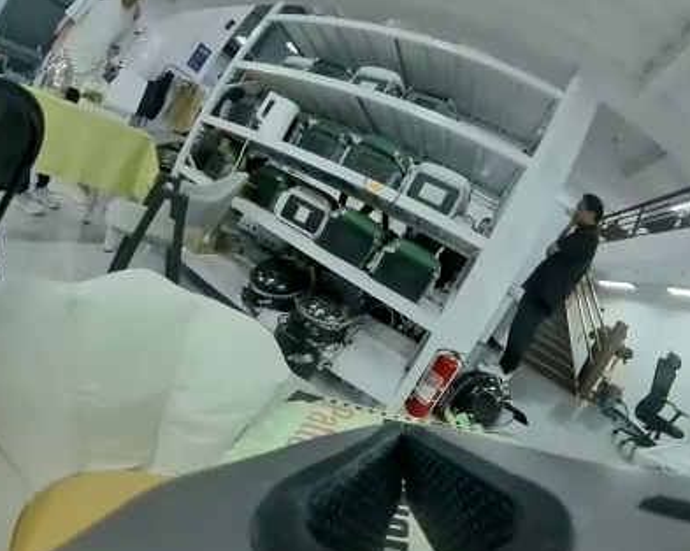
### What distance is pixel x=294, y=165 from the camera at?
approx. 1.90 meters

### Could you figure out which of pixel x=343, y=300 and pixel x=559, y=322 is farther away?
pixel x=559, y=322

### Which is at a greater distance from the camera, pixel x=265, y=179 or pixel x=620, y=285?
pixel x=620, y=285

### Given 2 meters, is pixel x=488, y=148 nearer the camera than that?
yes

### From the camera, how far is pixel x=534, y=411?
approx. 1.95 meters

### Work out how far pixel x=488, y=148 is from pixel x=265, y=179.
approx. 1.25 meters

